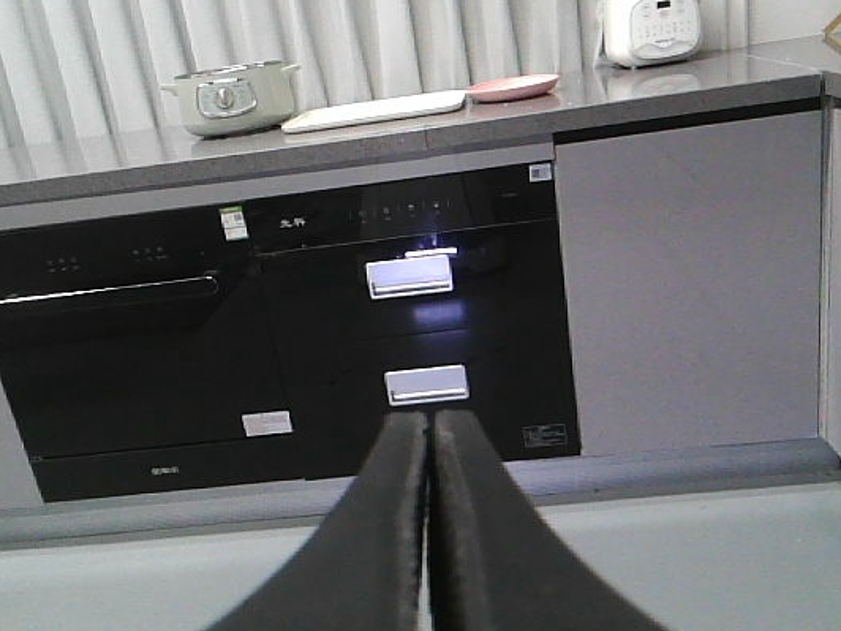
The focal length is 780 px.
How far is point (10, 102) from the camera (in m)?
2.133
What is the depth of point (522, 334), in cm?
154.6
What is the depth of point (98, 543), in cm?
176.7
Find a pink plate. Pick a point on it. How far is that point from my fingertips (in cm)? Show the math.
Where the fingertips would meet: pixel (431, 470), depth ≈ 12.0 cm
Pink plate: pixel (506, 92), depth ≈ 155.5 cm
Ahead = object depth − fingertip depth = 155.5 − 12.0 = 143.5 cm
Right of the fingertips ≈ 14.9 cm
Down from the fingertips ≈ -39.3 cm
Distance = √(ahead² + right² + down²) = √(143.5² + 14.9² + (-39.3)²) = 149.5 cm
